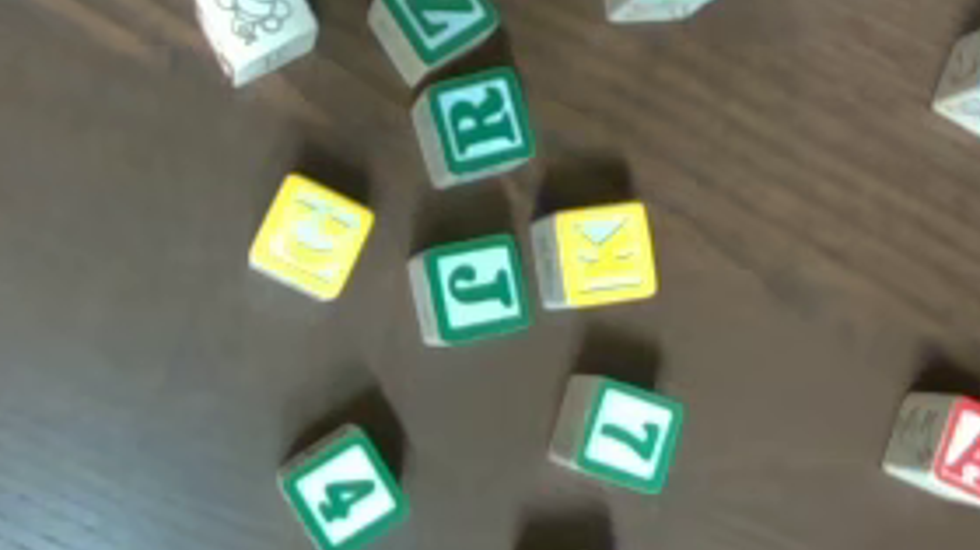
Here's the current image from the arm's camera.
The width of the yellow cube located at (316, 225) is 3.0 centimeters.
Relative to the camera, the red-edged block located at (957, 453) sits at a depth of 36.8 centimeters.
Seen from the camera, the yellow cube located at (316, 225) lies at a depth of 35.1 centimeters.
